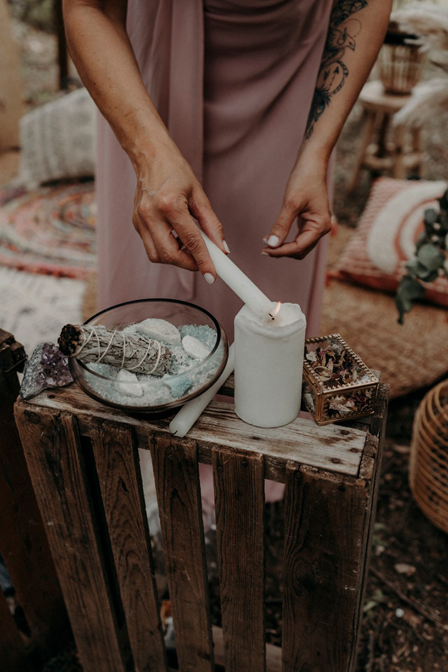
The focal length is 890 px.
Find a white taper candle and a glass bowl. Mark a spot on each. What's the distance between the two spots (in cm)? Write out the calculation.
White taper candle: at (200, 401), depth ≈ 103.2 cm
Glass bowl: at (152, 384), depth ≈ 98.2 cm
Difference in the image plane ≈ 5.7 cm
Depth difference = 103.2 - 98.2 = 5.0 cm
Distance = √(difference in the image plane² + depth difference²) = √(5.7² + 5.0²) = 7.6 cm
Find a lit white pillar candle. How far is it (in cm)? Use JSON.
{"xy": [269, 364], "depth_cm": 97.8}
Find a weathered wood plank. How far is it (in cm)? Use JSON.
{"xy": [234, 434], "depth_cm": 102.7}
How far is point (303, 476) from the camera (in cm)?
97.9
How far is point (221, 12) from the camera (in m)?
1.173
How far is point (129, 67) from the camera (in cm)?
110.0
